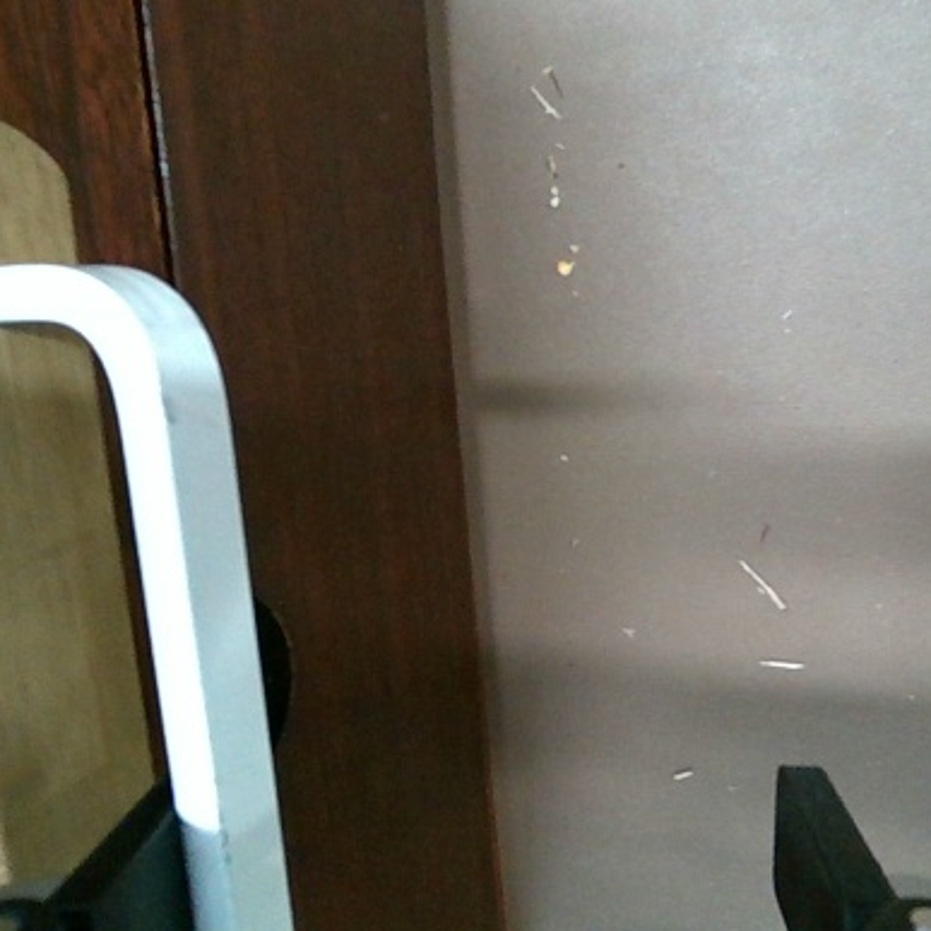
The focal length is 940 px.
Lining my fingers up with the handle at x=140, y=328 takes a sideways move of 1.7 inches left.
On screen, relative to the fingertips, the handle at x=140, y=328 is higher.
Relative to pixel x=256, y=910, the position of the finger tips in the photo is higher.
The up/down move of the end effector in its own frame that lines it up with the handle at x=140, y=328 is 3.1 inches up.
